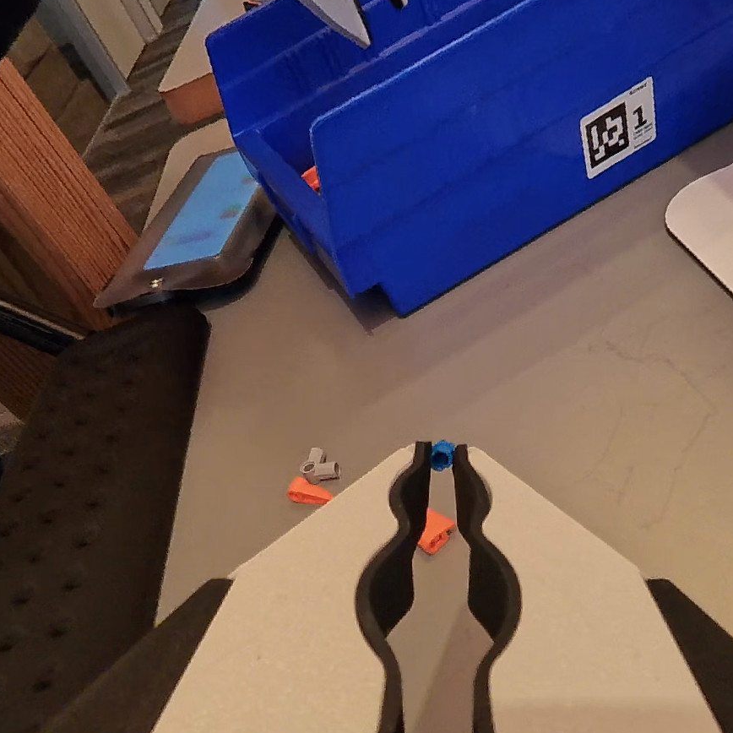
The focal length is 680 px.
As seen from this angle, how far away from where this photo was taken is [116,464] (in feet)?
1.07

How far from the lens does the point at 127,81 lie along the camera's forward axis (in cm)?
460.4

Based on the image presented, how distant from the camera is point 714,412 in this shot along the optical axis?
237 mm

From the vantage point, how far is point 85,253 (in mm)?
748

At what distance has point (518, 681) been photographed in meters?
0.07

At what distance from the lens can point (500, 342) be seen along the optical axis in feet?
1.03
